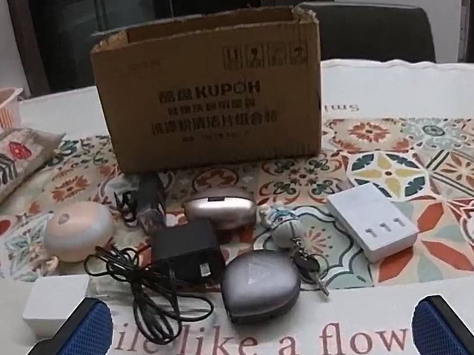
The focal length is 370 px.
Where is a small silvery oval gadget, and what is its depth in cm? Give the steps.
Position in the image: (227, 208)
Edge pixels: (185, 214), (255, 204)
Size in pixels = √((255 - 185)² + (214 - 204)²) = 71 px
True size ≈ 6.0 cm
Depth = focal length · true size / size in pixels = 370 · 6.0 / 71 = 31.3 cm
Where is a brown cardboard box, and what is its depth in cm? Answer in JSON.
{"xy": [220, 88], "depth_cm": 34.6}
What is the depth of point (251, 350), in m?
0.219
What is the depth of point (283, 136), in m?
0.383
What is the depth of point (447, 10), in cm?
131.3
